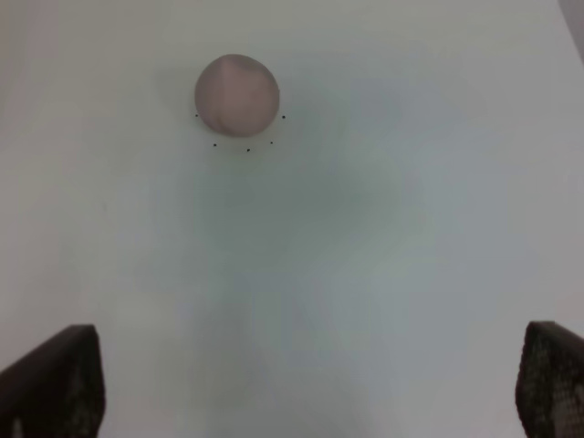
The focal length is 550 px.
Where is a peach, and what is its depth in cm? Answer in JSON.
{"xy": [235, 94], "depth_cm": 41.3}
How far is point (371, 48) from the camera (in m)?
0.494
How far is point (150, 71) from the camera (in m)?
0.478
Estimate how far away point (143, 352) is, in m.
0.351
